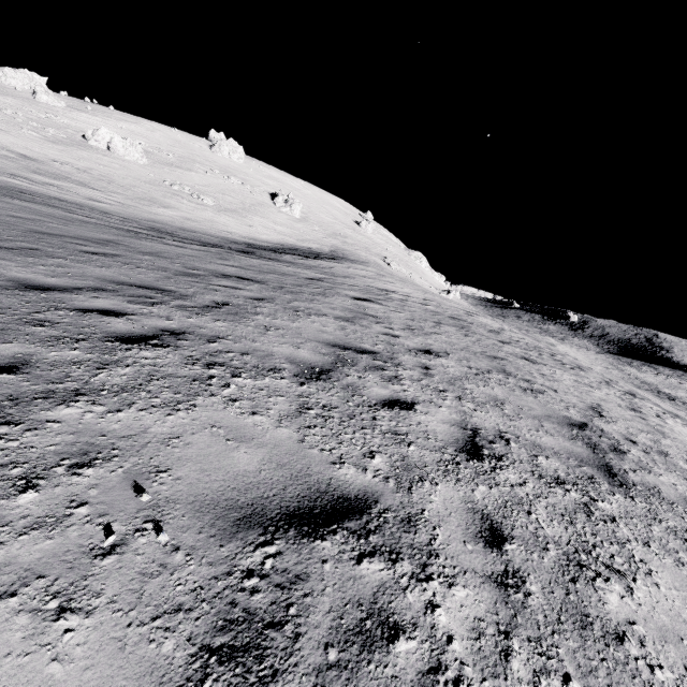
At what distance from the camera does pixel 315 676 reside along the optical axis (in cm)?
144

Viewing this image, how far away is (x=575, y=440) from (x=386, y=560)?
4.70m

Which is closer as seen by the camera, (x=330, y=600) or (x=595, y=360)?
(x=330, y=600)

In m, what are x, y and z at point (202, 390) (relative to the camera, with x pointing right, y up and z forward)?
(-1.37, -0.45, 3.33)

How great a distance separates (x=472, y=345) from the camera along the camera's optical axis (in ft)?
35.8

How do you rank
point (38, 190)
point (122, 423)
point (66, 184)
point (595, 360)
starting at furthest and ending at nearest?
point (595, 360) > point (66, 184) > point (38, 190) > point (122, 423)

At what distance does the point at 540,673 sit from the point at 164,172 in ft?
191

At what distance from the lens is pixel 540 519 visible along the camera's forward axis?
10.0 feet

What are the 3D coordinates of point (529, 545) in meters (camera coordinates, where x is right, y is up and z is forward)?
(1.45, -1.57, 2.67)

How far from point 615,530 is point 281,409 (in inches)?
134

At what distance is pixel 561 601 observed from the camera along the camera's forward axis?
88.6 inches

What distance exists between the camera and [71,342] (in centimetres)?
351

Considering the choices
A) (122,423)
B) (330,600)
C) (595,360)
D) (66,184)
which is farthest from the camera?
(595,360)

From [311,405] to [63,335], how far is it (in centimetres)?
272

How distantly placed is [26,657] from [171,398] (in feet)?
6.43

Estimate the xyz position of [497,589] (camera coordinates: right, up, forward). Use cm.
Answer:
(97, -156, 217)

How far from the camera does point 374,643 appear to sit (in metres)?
1.64

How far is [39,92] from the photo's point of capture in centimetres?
5191

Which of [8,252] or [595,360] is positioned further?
[595,360]

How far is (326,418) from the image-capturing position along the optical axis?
3.56 metres

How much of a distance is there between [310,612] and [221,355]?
123 inches

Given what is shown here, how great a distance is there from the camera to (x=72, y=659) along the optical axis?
4.13ft

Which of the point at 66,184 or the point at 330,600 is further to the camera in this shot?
the point at 66,184
